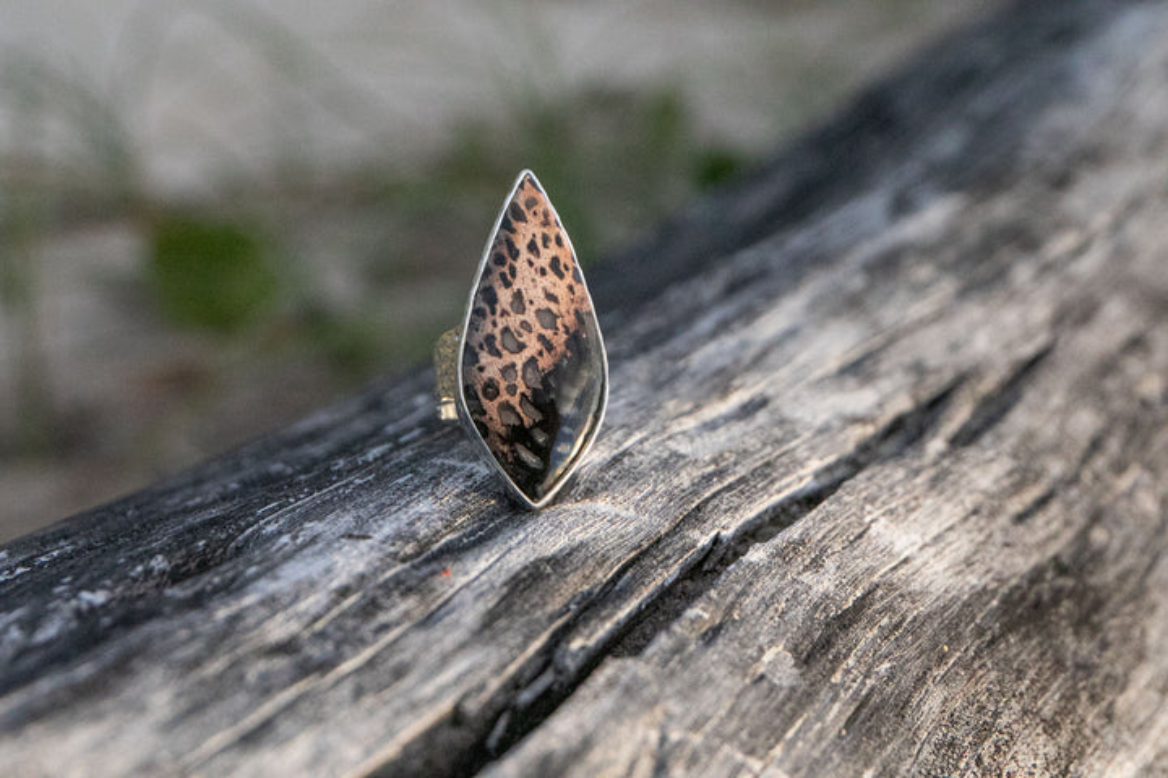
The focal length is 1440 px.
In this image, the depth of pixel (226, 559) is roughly 15.5 cm.
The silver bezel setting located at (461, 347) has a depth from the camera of 16.5 cm.
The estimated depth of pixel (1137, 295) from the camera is 22.6 cm.
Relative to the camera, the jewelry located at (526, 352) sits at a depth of 17.1 cm.
